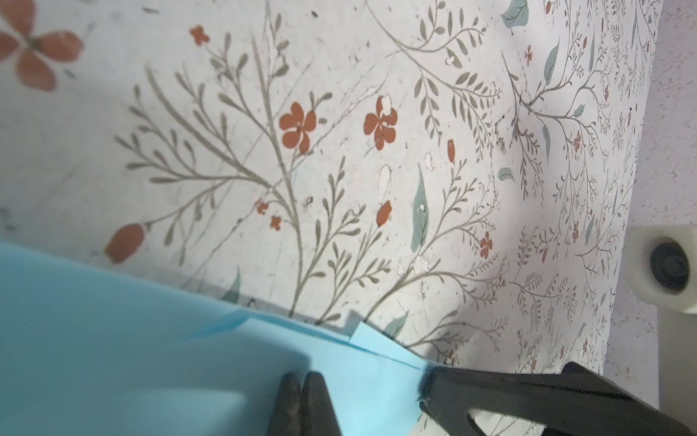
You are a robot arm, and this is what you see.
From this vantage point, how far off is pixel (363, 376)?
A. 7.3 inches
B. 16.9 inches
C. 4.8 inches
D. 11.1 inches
C.
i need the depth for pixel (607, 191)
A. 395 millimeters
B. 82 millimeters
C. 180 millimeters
A.
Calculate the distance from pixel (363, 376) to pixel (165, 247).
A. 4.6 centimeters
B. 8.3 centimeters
B.
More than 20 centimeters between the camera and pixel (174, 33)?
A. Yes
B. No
B.
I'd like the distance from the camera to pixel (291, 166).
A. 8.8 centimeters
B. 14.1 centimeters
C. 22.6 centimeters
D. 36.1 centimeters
A.
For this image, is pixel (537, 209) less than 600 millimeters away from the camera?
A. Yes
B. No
A.
